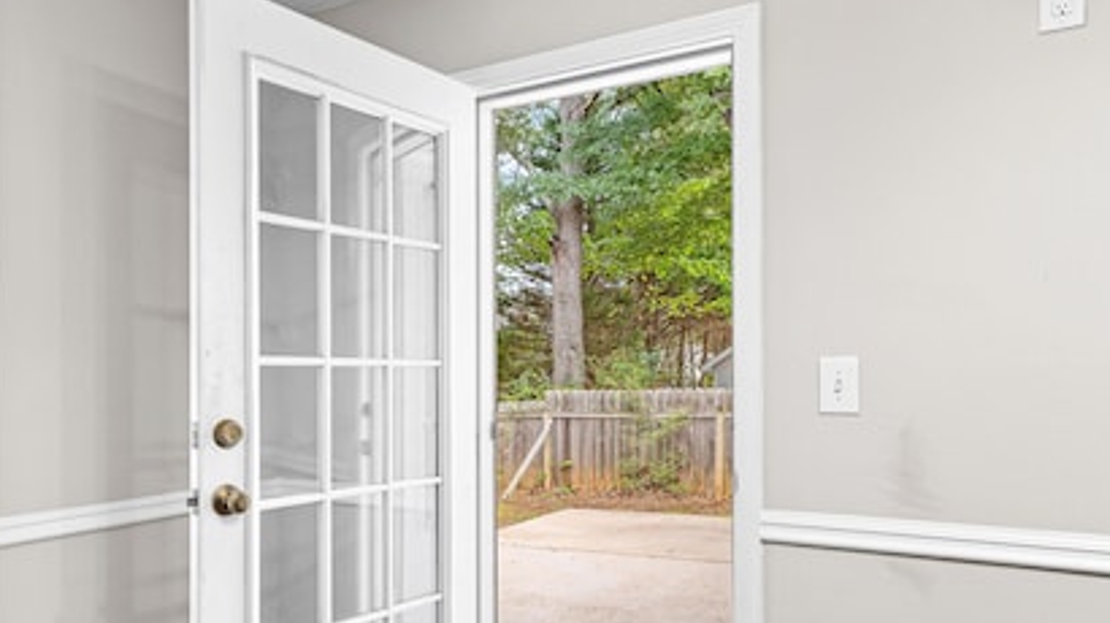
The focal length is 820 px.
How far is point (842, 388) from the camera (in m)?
1.860
